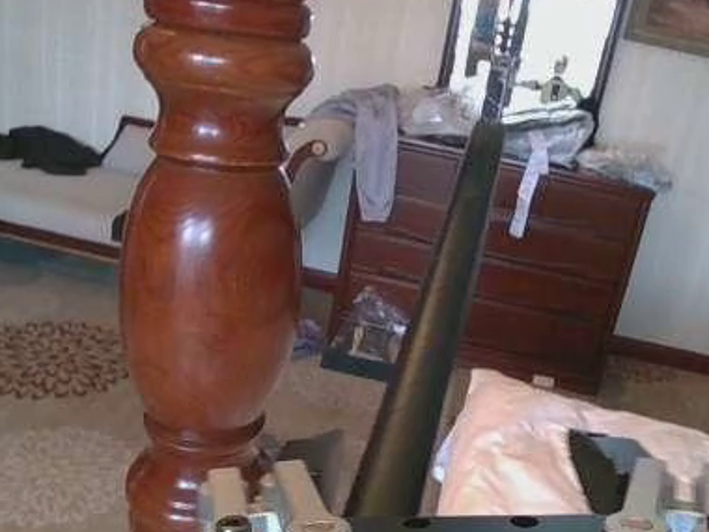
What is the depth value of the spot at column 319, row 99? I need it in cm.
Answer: It's 334.0 centimeters away.
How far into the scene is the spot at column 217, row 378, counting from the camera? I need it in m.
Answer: Around 0.340 meters.
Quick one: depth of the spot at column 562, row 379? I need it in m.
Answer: About 3.018 meters.
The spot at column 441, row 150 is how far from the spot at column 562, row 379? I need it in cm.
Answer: approx 108.3 centimeters
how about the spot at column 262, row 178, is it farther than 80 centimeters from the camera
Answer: No.
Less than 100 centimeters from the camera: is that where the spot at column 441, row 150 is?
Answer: No.
